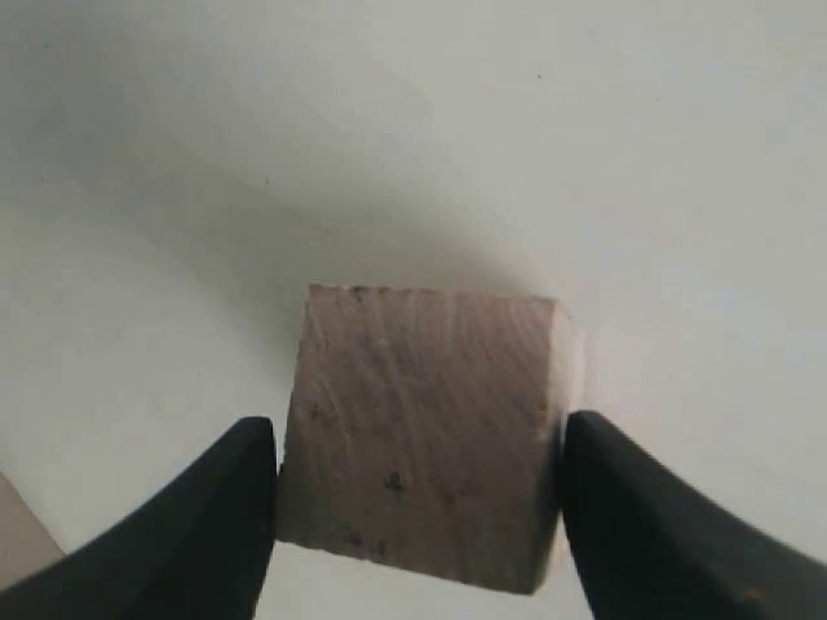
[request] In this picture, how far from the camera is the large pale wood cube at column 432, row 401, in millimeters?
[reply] 111mm
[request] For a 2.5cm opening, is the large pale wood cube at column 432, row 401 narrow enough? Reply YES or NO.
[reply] NO
